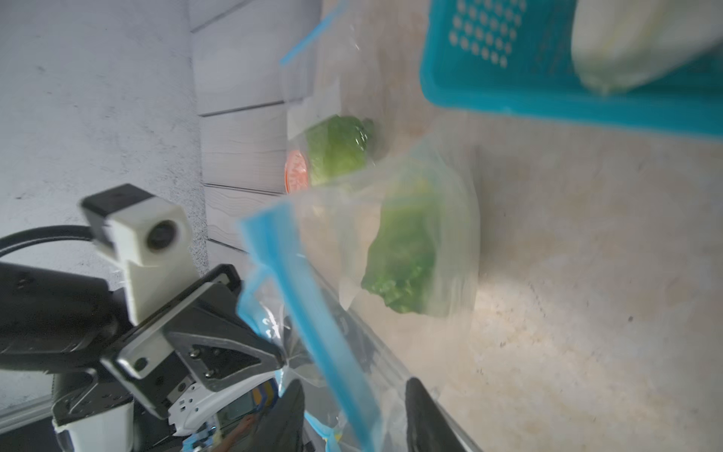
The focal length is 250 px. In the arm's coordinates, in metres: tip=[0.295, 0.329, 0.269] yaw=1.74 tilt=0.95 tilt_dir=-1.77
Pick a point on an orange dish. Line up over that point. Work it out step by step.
Orange dish: pixel (295, 171)
Going straight down, the gripper lands at: (564, 268)
Offset right in the image ≈ -0.399 m
Offset up in the image ≈ 0.103 m
Image right, in the arm's axes = (cos(yaw), sin(yaw)) = (cos(1.74), sin(1.74)) = (-0.168, 0.986)
Image up, in the arm's axes = (-sin(yaw), cos(yaw)) = (-0.986, -0.168)
Move = offset right * image right + offset up * image up = -0.399 * (-0.168, 0.986) + 0.103 * (-0.986, -0.168) = (-0.035, -0.411) m
Goal = tip + move = (0.295, 0.329) + (-0.035, -0.411) = (0.260, -0.082) m
Length of the move = sqrt((-0.035)^2 + (-0.411)^2) = 0.412 m
Already lined up (within 0.02 m)? 0.412 >= 0.02, so no
